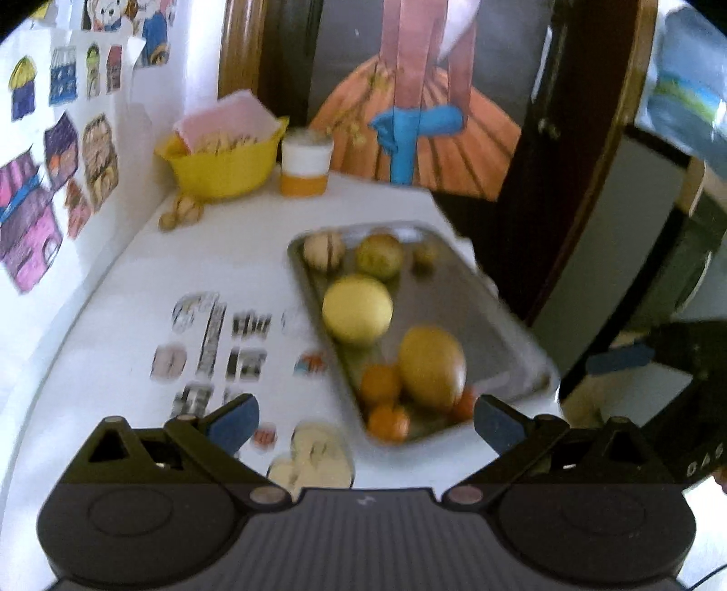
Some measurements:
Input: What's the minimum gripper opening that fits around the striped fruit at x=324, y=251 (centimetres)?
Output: Roughly 5 cm
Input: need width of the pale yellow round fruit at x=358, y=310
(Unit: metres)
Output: Roughly 0.06 m
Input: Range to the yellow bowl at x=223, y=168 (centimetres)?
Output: Roughly 42 cm
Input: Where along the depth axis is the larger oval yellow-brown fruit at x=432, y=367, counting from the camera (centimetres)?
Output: Roughly 24 cm
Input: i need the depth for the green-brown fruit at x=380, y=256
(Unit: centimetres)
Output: Roughly 35 cm
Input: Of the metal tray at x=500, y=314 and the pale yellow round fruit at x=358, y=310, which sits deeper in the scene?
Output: The metal tray
